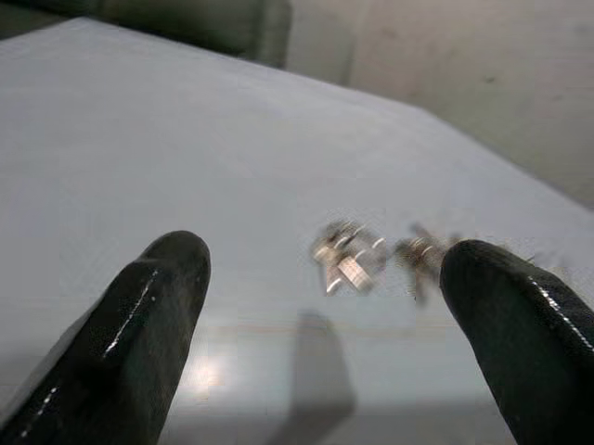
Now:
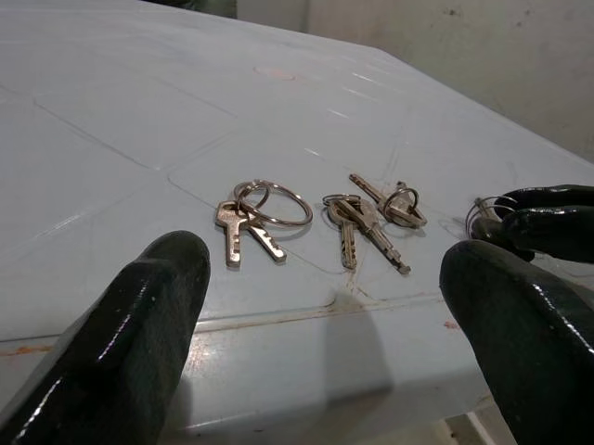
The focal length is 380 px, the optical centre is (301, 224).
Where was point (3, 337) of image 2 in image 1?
hidden
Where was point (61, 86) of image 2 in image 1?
[178, 128]
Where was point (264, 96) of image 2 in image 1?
[332, 147]
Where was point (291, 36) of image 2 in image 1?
[344, 93]
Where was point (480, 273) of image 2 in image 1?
on the gripper
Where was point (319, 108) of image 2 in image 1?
[379, 161]
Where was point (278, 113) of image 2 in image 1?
[347, 163]
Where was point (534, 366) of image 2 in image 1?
on the gripper
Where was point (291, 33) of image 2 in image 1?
[344, 90]
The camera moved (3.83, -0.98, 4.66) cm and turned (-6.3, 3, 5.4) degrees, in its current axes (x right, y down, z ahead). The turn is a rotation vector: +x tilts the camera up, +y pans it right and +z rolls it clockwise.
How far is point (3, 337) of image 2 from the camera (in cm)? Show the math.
In image 1: hidden, so can't triangulate
Estimated depth ≈ 11.0 cm
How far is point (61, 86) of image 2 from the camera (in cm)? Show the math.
In image 1: (178, 128)
Lens distortion: small
Without the rotation = (178, 128) rotated by (6.3, -3, -5.4) degrees = (140, 94)
Shift in x = 140 − 61 = 79 px
Pixels from centre = 140 − 301 = -161 px
Depth = (focal length × move right − pixels from centre × move ahead) ÷ shift = (380 × 3.83 − (-161) × 4.66) ÷ 79 = (1455.4 − (-750.26)) ÷ 79 = 2205.66 ÷ 79 = 27.9 cm
